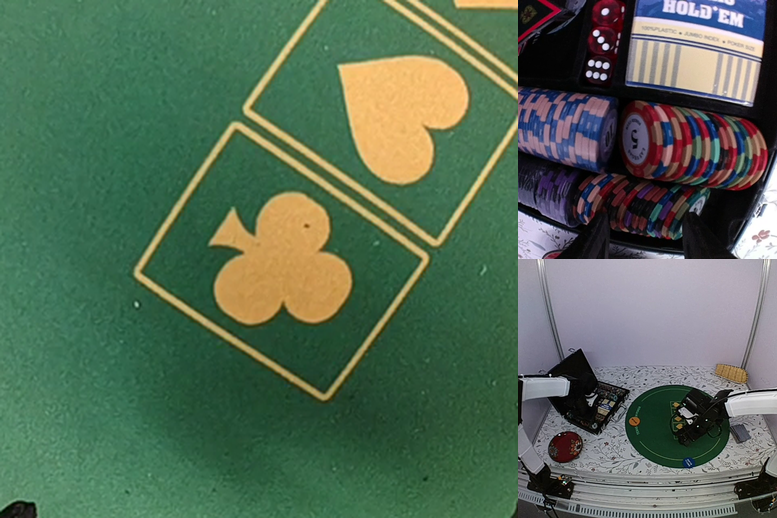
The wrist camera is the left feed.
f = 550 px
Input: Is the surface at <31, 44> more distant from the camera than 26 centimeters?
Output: Nope
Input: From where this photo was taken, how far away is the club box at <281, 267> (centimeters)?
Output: Approx. 12.5 centimeters
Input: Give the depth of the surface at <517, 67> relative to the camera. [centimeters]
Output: Approx. 11.7 centimeters
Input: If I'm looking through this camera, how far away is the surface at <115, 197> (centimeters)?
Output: Approx. 12.5 centimeters
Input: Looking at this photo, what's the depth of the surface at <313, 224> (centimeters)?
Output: Approx. 12.4 centimeters
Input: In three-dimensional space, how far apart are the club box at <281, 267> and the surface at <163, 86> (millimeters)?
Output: Approx. 50 millimeters
